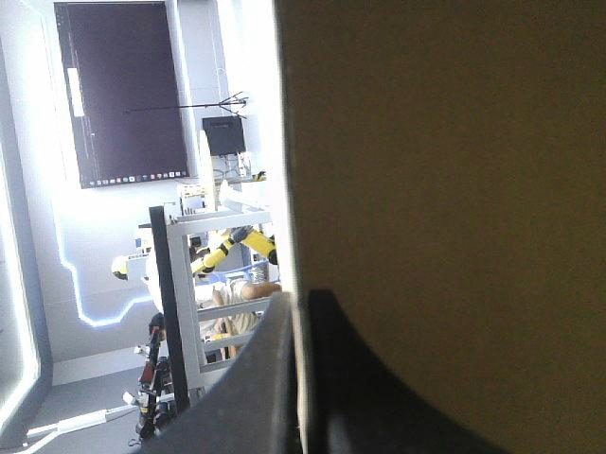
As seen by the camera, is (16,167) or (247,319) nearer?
(247,319)

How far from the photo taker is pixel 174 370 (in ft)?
5.932

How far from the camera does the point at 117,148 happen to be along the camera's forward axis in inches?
188.31

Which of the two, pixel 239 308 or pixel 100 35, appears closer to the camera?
pixel 239 308

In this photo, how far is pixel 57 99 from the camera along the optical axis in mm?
4638

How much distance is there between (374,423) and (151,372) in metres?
2.126

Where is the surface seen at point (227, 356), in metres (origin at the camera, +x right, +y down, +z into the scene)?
(-0.398, 0.848, 2.610)

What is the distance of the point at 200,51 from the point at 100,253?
2320mm

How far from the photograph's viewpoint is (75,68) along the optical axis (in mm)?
4644

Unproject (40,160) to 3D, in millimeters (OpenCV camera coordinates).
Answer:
(-2546, -428, 4648)

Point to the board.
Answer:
[445, 170]

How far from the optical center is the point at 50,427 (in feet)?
6.478

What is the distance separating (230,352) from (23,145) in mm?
3361

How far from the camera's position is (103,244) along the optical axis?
15.804ft

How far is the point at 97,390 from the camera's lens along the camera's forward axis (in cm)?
457.3

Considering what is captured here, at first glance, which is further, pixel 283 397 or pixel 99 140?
pixel 99 140

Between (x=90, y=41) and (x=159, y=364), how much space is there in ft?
12.119

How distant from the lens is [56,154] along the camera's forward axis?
184.18 inches
